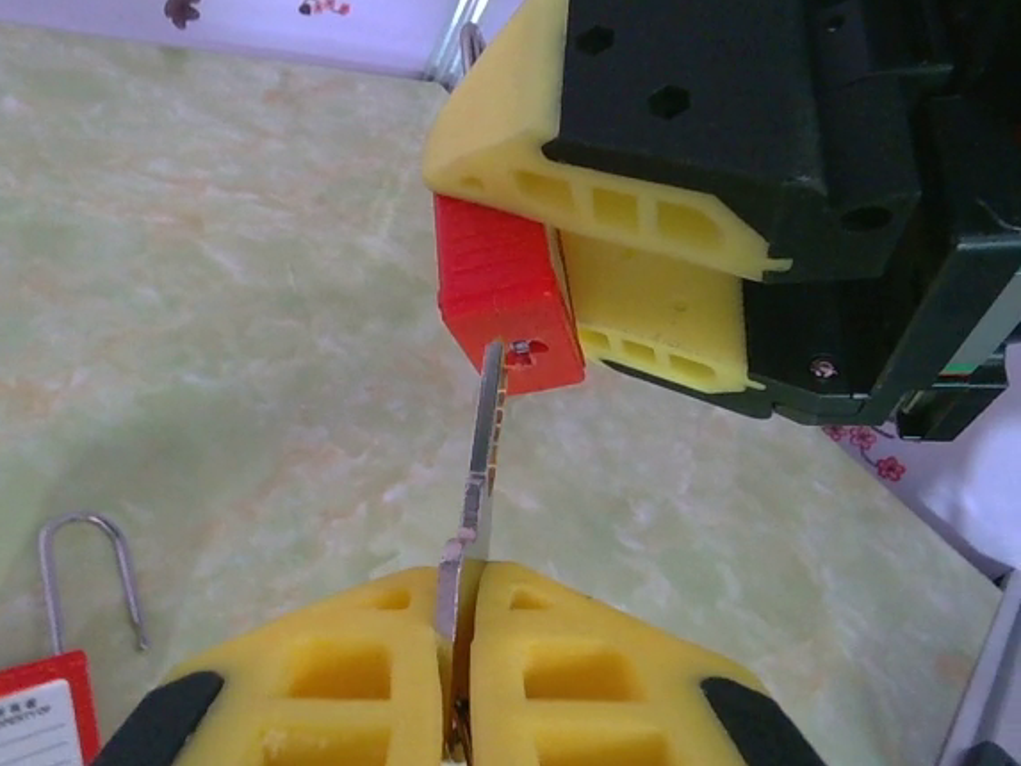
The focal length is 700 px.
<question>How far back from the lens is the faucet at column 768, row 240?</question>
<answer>I can't tell, because I don't see any faucet.</answer>
